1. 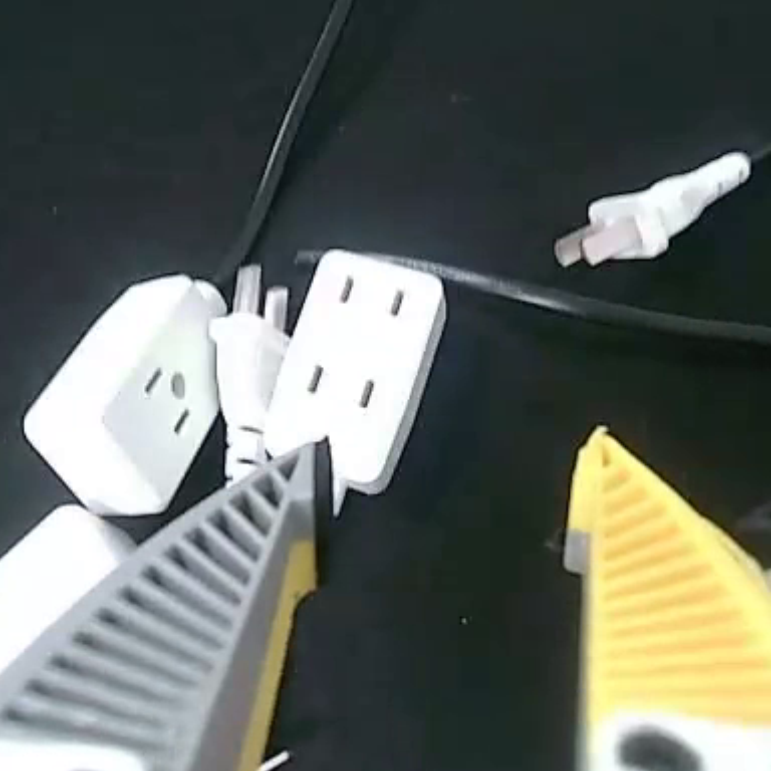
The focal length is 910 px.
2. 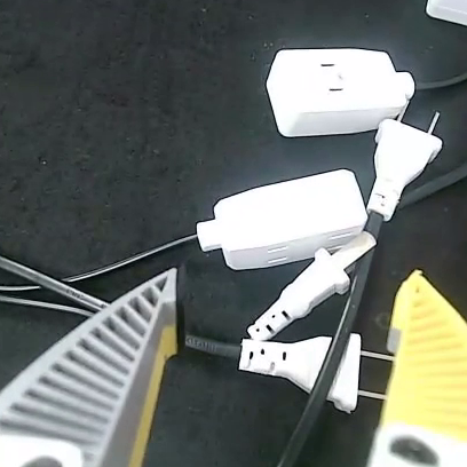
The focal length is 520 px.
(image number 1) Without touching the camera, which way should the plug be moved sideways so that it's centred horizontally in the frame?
Right
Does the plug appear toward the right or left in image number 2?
Right
